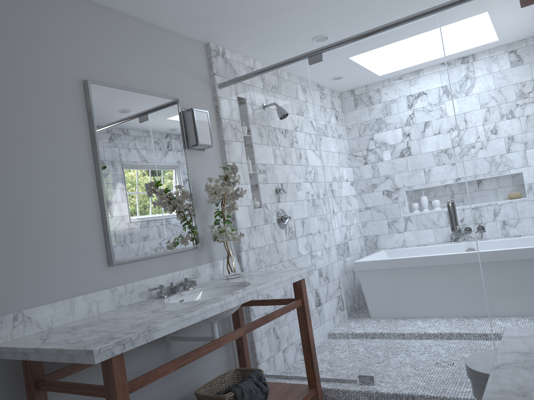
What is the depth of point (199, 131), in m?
3.044
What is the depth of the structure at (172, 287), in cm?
262.1
